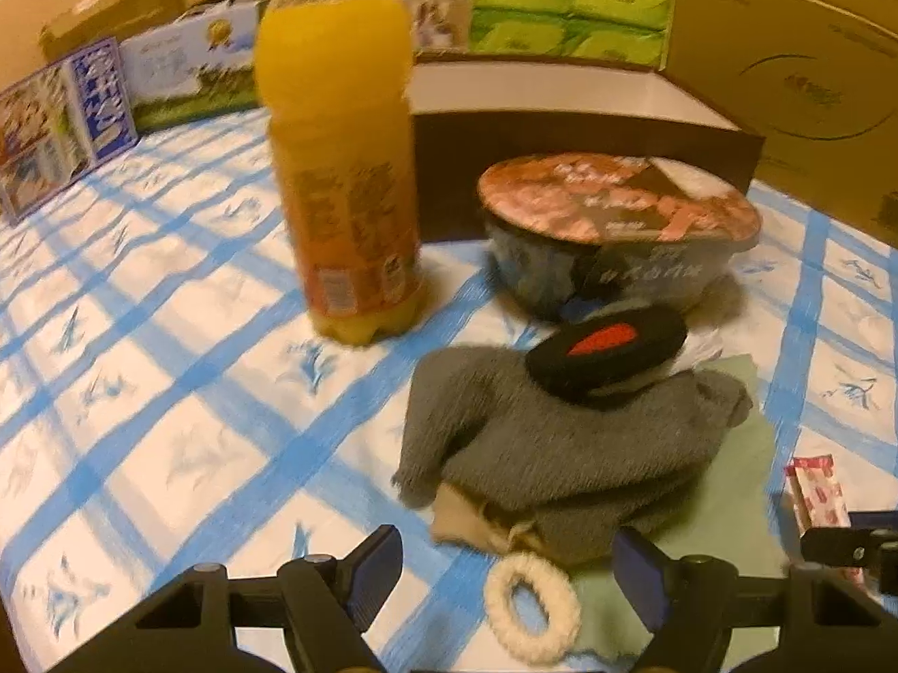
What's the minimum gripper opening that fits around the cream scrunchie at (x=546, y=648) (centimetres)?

4.0cm

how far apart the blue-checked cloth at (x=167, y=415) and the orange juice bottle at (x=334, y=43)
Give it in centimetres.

24.5cm

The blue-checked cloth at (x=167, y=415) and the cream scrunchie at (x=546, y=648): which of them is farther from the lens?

the blue-checked cloth

